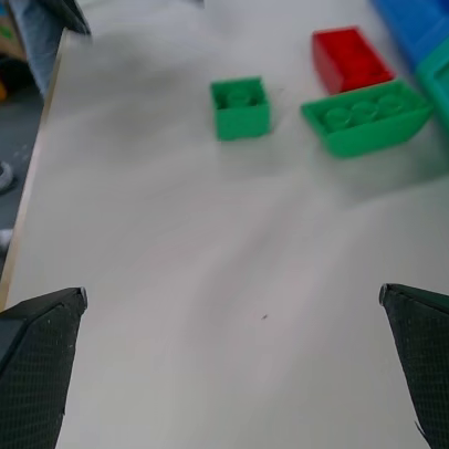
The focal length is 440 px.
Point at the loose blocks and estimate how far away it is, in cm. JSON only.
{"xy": [241, 107], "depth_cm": 24.7}
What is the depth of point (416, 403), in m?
0.088
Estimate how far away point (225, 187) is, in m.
0.232
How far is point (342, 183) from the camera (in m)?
0.227
